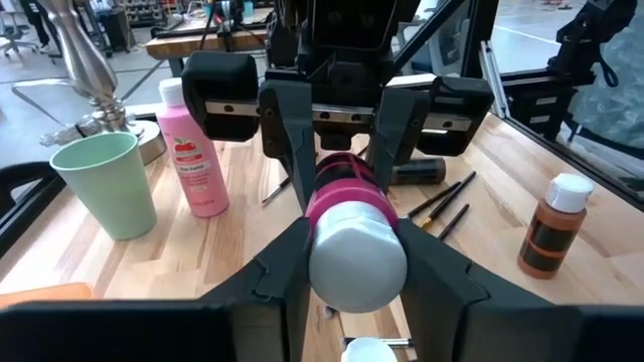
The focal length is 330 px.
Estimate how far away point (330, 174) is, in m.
0.14
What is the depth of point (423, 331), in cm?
8.3
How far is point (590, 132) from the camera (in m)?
2.30
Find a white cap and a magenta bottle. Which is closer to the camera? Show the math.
White cap: pixel (571, 186), depth: about 25.4 cm
Magenta bottle: pixel (191, 147), depth: about 35.2 cm
Depths: 25.4 < 35.2
Closer: white cap
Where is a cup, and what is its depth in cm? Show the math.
Position in the image: (128, 215)
Endpoints: (90, 137), (115, 240)
Apparent span = sqrt((115 - 90)^2 + (240 - 137)^2) = 106 px
True span: about 12.1 cm
Depth = focal length * true span / apparent span = 330 * 12.1 / 106 = 37.7 cm
